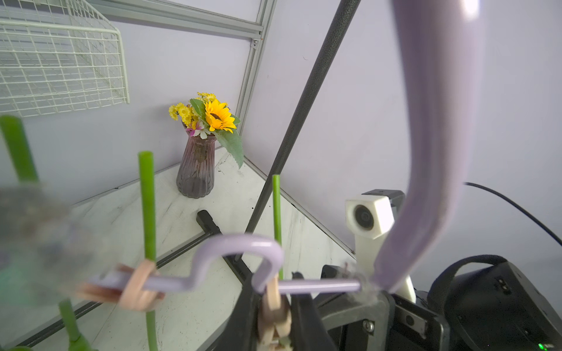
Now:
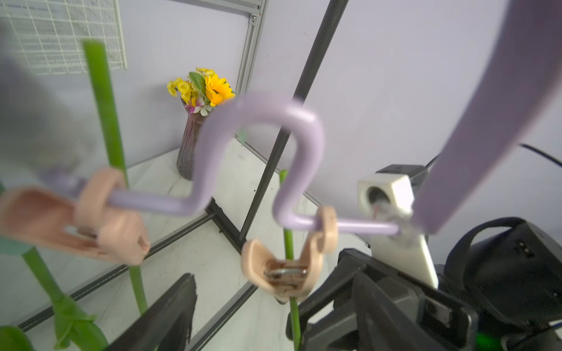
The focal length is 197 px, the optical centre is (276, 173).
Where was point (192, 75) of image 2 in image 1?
[193, 101]
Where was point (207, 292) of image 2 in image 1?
[201, 315]
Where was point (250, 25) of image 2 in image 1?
[251, 48]
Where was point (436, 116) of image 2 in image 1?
hidden
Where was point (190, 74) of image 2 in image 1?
[191, 100]
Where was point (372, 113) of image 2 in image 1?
[368, 136]
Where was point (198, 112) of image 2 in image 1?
[198, 135]
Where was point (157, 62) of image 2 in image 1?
[160, 85]
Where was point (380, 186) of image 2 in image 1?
moved
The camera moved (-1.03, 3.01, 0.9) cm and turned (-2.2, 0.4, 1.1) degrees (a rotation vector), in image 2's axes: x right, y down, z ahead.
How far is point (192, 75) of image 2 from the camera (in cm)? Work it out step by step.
In image 1: (193, 101)
Lens distortion: small, but non-square pixels can throw off triangulation
Depth: about 36.3 cm
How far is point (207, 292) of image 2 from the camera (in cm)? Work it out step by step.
In image 1: (201, 315)
Lens distortion: small, but non-square pixels can throw off triangulation
Depth: about 39.5 cm
